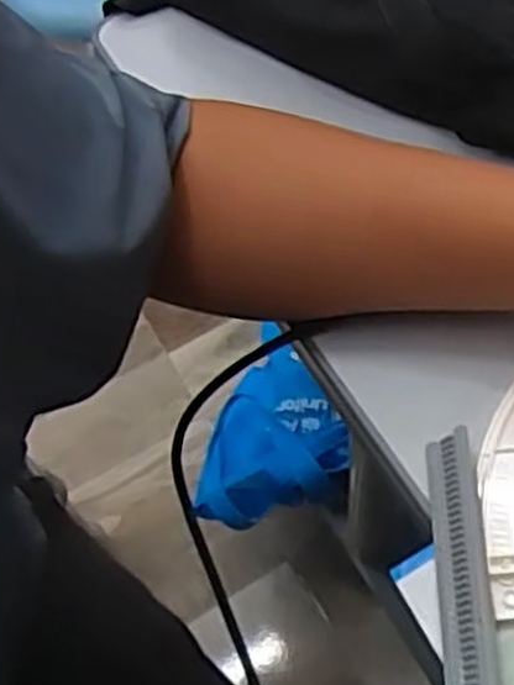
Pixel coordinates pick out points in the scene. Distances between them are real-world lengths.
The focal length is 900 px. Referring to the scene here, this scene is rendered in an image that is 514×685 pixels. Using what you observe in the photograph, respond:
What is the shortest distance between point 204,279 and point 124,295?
0.222ft

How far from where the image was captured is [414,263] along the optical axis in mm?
385

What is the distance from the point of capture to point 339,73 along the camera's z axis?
19.18 inches

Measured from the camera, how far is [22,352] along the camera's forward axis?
1.050 feet

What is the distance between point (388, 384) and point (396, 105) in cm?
16.4

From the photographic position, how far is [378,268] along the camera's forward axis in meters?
0.392

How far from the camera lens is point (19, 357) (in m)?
0.319

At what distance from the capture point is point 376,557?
809 millimetres

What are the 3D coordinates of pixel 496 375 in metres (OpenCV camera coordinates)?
(0.109, 0.015, 0.406)

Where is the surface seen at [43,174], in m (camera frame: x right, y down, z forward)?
(-0.071, -0.056, 0.301)

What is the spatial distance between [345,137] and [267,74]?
0.156 metres

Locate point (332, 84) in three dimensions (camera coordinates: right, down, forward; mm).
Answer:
(43, -148, 501)

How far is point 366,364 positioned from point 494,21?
7.05 inches

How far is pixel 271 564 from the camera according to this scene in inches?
39.45

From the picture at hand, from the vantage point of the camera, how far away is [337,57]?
1.555 ft

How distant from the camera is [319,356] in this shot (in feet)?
1.370

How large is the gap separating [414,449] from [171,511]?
0.657 m
